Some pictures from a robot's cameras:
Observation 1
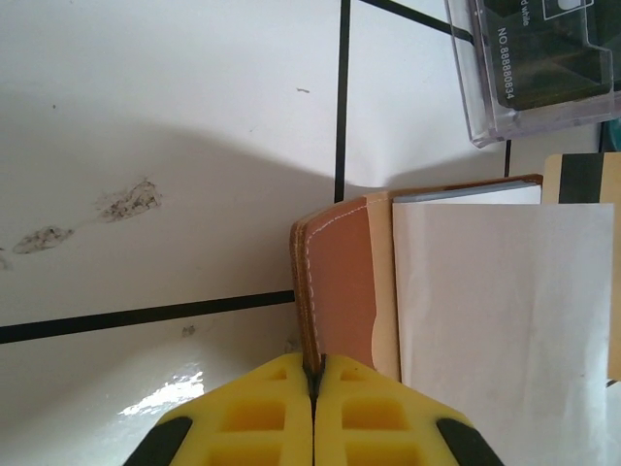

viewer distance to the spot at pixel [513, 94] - 156 millimeters.
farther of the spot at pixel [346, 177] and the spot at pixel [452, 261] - The spot at pixel [346, 177].
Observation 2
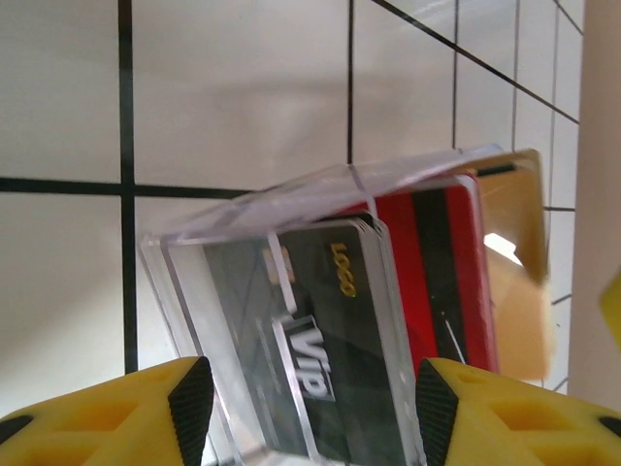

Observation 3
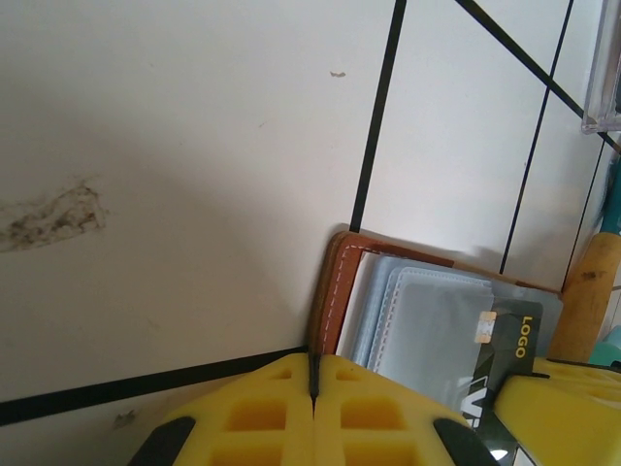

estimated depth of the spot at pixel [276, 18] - 71 millimeters.
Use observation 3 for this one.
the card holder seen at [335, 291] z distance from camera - 92 millimeters.
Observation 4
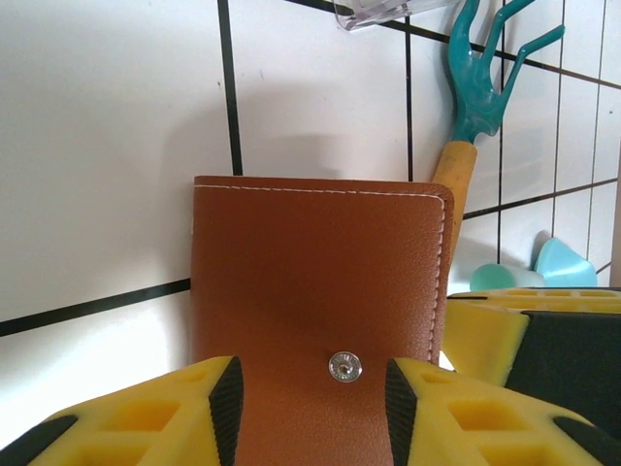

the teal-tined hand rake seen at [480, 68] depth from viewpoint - 218 millimeters.
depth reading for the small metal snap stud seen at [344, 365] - 107 millimeters.
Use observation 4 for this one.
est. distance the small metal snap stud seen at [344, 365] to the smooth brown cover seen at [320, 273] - 27 millimeters.
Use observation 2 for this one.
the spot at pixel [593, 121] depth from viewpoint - 463 millimeters.
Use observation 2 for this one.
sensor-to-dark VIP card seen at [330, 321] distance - 113 millimeters.
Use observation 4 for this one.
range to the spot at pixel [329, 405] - 109 millimeters.
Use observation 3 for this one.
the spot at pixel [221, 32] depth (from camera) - 65 millimeters.
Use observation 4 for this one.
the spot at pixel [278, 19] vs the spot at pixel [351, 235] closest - The spot at pixel [351, 235].
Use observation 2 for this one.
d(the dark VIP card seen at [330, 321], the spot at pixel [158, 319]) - 56 millimeters.
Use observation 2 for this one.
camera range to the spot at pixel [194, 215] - 130 millimeters.
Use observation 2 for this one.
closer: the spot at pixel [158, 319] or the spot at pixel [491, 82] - The spot at pixel [158, 319].
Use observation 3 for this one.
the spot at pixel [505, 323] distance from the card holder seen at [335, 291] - 76 millimeters.
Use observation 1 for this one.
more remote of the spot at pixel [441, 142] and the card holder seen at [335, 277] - The spot at pixel [441, 142].
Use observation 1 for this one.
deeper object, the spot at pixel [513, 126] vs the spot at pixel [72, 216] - The spot at pixel [513, 126].
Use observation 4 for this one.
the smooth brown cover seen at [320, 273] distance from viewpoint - 105 millimeters.
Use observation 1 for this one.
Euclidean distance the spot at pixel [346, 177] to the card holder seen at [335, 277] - 36 millimeters.
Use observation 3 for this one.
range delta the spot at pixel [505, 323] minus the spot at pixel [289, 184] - 50 millimeters.
